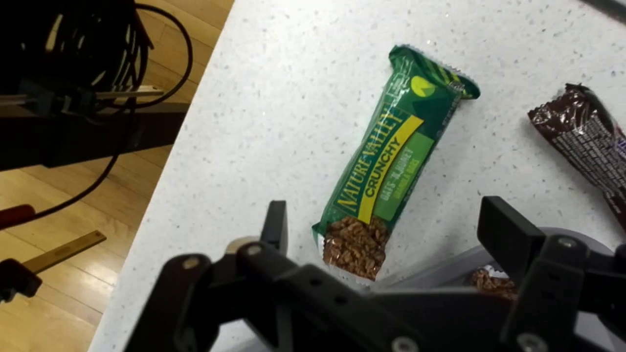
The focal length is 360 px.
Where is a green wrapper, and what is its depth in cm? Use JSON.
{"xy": [427, 88], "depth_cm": 19.7}
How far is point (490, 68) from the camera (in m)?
0.211
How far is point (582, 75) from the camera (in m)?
0.208
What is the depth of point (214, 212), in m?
0.241
